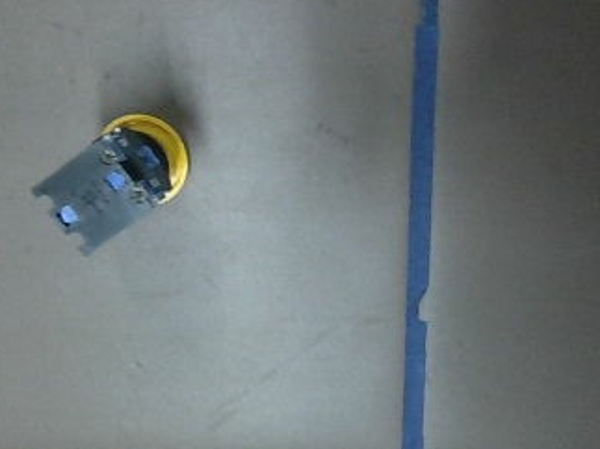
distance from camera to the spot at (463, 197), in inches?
~14.9 in.
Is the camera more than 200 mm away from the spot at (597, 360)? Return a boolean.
True
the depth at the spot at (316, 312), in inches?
~15.5 in.
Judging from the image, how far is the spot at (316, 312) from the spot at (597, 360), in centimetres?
~13.3 cm.
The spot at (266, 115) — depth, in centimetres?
~37.3 cm.
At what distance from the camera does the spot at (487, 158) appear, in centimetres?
~37.3 cm.
